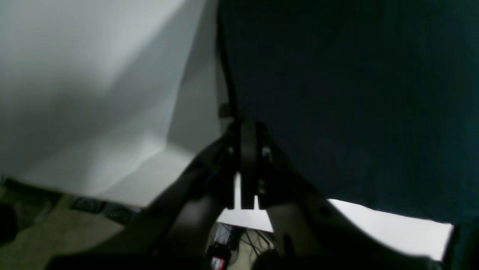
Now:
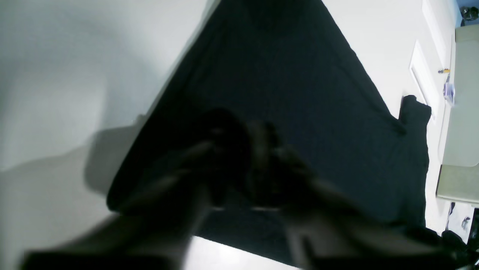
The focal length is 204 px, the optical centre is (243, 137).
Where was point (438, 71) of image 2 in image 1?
out of view
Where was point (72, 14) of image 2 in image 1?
out of view
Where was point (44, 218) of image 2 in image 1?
[179, 11]
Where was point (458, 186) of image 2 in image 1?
out of view
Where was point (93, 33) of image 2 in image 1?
out of view
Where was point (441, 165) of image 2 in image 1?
out of view
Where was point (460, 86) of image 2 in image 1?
out of view
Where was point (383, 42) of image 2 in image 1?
out of view
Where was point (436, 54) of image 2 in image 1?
out of view
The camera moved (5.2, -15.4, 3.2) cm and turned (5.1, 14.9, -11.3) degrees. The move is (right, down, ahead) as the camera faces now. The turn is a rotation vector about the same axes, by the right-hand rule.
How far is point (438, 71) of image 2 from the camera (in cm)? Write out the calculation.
Same point in image 1: out of view, so can't triangulate
Estimated depth ~ 61.3 cm
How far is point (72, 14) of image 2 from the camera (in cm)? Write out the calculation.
Same point in image 1: out of view, so can't triangulate
Estimated depth ~ 13.7 cm
